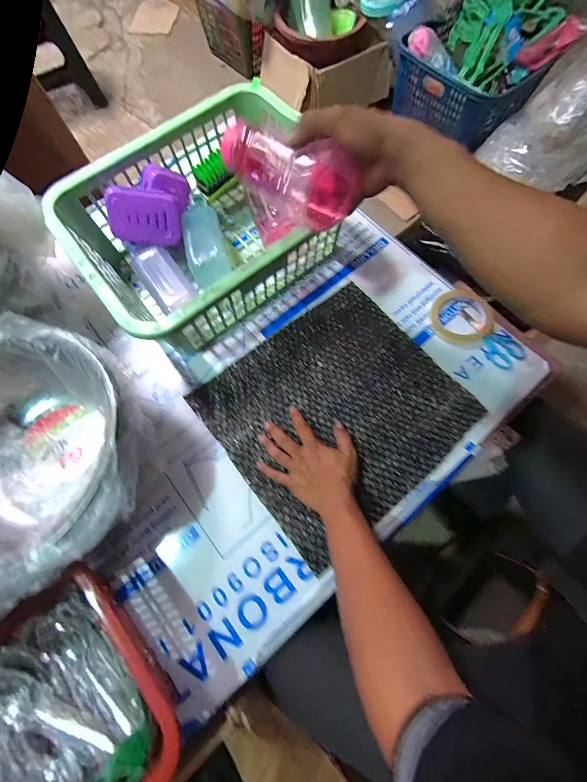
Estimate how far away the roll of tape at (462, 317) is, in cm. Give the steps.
Opposite edges: (429, 319), (494, 319)
Actual span ≈ 11.2 cm
Span in the image = 494 − 429 = 65 px
Focal length ≈ 310 px
Distance from the camera = focal length × actual span ÷ span in the image = 310 × 11.2 ÷ 65 = 53.4 cm
